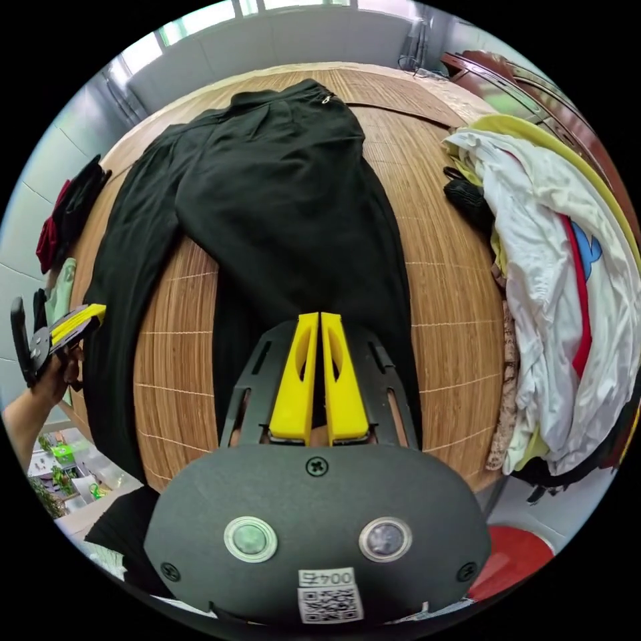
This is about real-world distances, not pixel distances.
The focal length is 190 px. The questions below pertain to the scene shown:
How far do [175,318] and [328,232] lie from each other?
274mm

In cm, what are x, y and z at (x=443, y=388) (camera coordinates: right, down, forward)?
(17.6, 8.9, 23.1)

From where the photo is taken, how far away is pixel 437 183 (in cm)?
28.2

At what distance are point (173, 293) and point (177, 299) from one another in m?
0.02

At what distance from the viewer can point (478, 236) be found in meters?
0.26

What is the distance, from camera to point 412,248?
0.26 m

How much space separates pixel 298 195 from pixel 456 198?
308 millimetres

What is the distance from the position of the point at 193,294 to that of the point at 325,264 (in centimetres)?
21.1

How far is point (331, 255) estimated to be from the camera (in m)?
0.24

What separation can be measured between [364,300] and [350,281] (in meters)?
0.03

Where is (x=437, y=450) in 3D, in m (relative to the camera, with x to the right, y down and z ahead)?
(0.176, 0.188, 0.217)

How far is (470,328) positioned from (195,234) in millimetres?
446

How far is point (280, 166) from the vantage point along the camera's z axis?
254 millimetres

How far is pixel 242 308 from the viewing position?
246 millimetres

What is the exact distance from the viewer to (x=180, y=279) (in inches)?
10.13

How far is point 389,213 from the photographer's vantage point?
0.26 m

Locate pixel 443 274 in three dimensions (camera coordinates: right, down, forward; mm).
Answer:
(191, -84, 254)

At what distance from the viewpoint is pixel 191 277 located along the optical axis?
0.26 m
